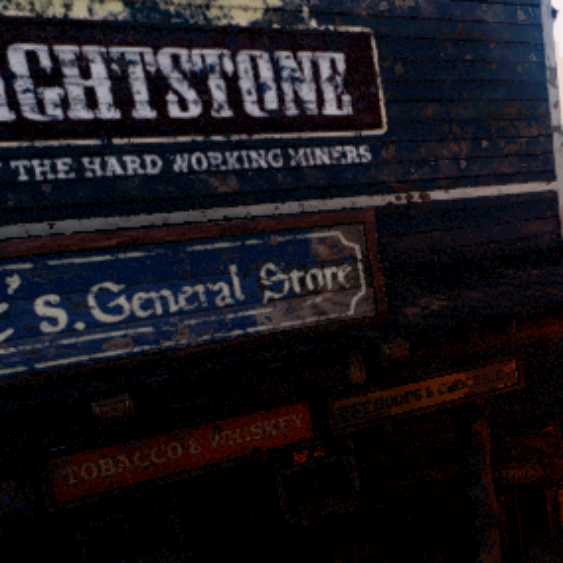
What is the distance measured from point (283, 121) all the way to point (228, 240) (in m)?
2.72

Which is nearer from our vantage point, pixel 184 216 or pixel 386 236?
pixel 184 216

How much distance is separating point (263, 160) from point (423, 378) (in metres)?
3.00

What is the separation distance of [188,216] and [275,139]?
1.23 metres

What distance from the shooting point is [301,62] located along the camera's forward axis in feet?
23.6

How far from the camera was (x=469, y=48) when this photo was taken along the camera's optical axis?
787 centimetres

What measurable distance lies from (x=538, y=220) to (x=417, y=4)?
2.82 meters

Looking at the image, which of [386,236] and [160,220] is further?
[386,236]

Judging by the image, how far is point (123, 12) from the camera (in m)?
6.68

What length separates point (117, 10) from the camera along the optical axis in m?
6.67

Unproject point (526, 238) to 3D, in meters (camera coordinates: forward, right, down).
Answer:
(7.96, 3.12, -0.56)

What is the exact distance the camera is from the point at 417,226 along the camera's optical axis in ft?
24.5

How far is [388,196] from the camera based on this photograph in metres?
7.36

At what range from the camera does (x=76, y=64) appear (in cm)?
651

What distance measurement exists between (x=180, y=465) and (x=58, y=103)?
3.58m

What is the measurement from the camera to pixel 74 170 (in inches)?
252

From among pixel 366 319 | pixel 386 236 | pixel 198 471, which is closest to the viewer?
pixel 198 471

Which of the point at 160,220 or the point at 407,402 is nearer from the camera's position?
the point at 407,402

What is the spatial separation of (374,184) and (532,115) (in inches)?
95.8

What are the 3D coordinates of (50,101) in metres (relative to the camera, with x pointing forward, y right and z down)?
(6.40, -1.93, -1.47)

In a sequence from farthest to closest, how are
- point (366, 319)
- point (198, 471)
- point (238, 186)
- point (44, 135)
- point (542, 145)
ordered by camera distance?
point (542, 145) > point (238, 186) > point (44, 135) > point (366, 319) > point (198, 471)

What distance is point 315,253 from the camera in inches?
193

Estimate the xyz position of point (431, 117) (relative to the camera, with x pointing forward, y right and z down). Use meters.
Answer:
(7.63, 1.76, -1.83)
